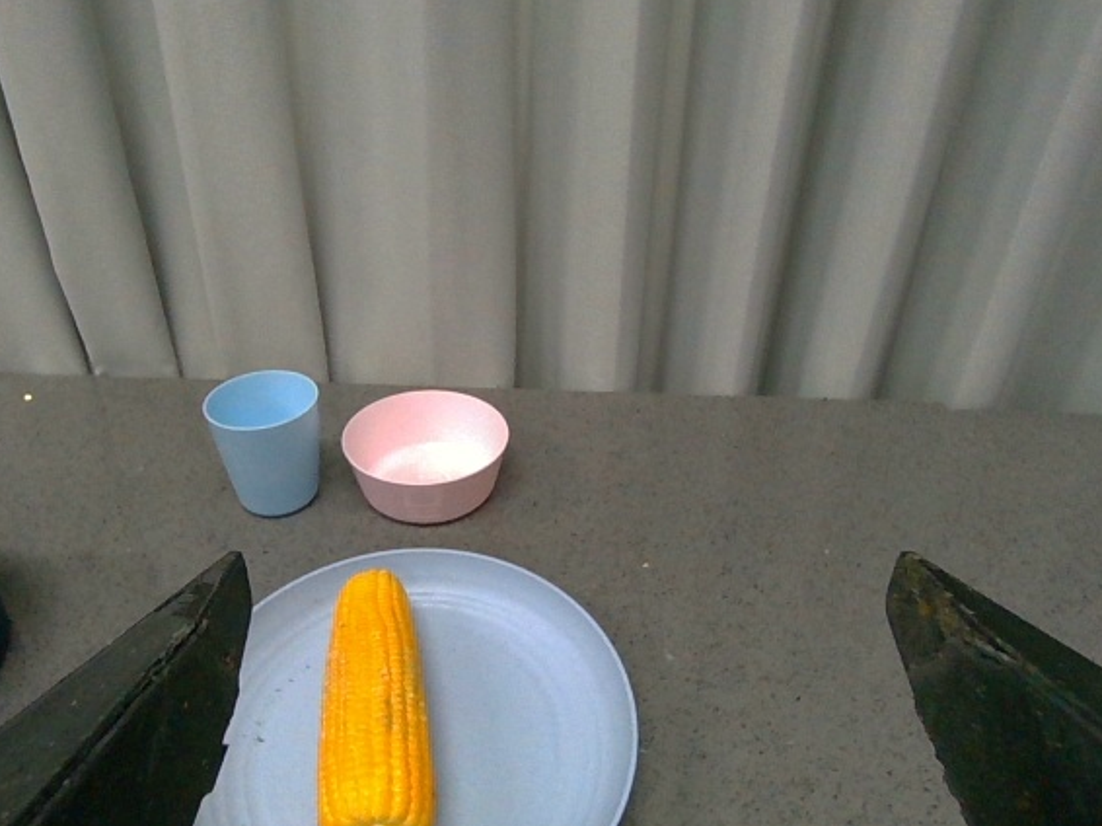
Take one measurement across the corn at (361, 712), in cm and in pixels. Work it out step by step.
Physical size ≈ 4.7 cm
Edges: (324, 712), (425, 712)
Size in the image = 425 - 324 = 101 px
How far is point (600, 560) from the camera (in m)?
0.513
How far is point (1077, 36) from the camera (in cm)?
52.9
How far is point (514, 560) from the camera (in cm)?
51.4
